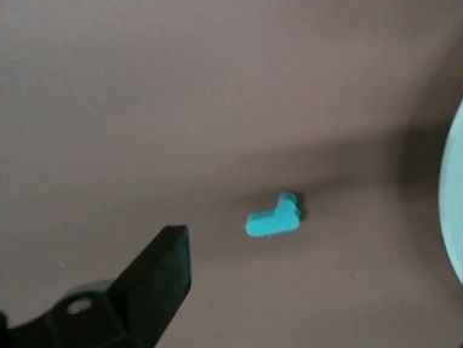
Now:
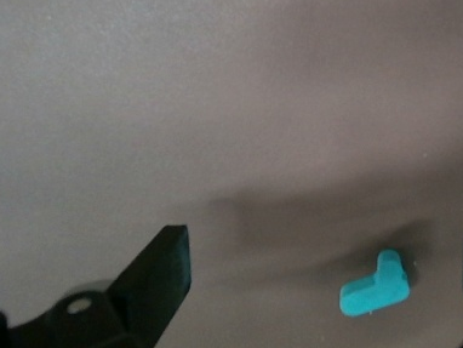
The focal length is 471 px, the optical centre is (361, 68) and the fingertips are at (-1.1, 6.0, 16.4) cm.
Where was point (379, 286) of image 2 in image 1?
[277, 217]
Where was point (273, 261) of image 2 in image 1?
[198, 189]
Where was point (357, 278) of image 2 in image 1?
[261, 209]
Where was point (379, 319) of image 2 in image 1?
[274, 241]
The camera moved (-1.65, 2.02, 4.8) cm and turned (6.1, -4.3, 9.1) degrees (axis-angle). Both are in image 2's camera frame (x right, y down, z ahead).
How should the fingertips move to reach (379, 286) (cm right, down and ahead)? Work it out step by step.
Same point in image 1: (277, 217)
Lens distortion: small
Corrected for the turn = (277, 217) rotated by (-6.1, 4.3, -9.1) degrees = (340, 282)
Parallax in x = 340 - 379 = -39 px
Pixels from centre = 340 - 361 = -21 px
Depth = (focal length * move right - pixels from centre * move ahead) / parallax = (471 * (-1.65) - (-21) * 4.8) / (-39) = (-777.15 - (-100.8)) / (-39) = -676.35 / (-39) = 17.3 cm
Right of the camera = (x - centre x) * depth / focal length = (379 - 361) * 17.3 / 471 = 0.7 cm
Down from the camera = (y - centre y) * depth / focal length = (286 - 68) * 17.3 / 471 = 8.0 cm
Offset = (right, down, depth) - fingertips = (0.7, 8.0, 17.3) - (-1.1, 6.0, 16.4) = (1.8, 2.0, 0.9) cm
Between the fingers? no
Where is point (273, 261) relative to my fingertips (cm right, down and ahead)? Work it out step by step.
Same point in image 1: (198, 189)
Lens distortion: small, but the shift is too small to rely on once the turn is undone
Depth ≈ 17.0 cm
Right of the camera = (x - centre x) * depth / focal length = (273 - 361) * 17.0 / 471 = -3.2 cm
Down from the camera = (y - centre y) * depth / focal length = (261 - 68) * 17.0 / 471 = 7.0 cm
Offset = (right, down, depth) - fingertips = (-3.2, 7.0, 17.0) - (-1.1, 6.0, 16.4) = (-2.1, 1.0, 0.6) cm
Between the fingers? maybe
